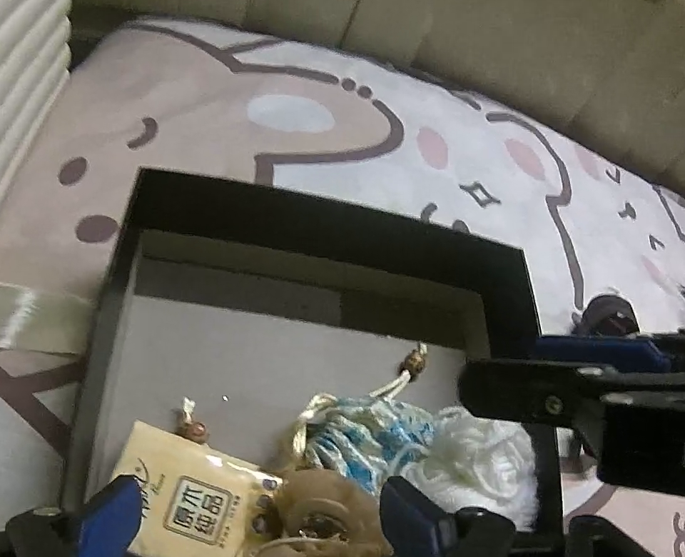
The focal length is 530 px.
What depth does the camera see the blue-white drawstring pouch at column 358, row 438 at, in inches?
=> ~9 inches
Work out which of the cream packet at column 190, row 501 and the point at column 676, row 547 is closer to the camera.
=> The cream packet at column 190, row 501
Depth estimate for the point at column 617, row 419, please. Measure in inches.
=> ~4 inches
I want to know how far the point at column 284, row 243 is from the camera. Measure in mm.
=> ~273 millimeters
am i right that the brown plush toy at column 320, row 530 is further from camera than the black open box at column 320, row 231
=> No
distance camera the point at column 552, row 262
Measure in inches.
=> ~16 inches
